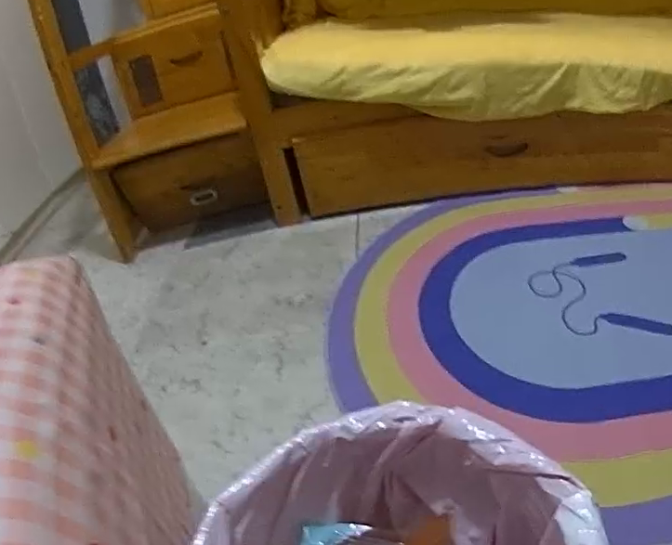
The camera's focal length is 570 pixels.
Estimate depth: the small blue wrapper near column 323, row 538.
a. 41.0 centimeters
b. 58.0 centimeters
a
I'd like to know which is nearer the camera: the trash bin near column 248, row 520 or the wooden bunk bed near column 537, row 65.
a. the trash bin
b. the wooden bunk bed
a
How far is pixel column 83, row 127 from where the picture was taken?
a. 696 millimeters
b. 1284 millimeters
b
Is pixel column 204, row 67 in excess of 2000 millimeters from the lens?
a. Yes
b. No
b
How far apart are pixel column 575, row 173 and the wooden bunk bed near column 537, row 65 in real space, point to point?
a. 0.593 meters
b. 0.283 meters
b
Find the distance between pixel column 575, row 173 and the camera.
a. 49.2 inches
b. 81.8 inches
a
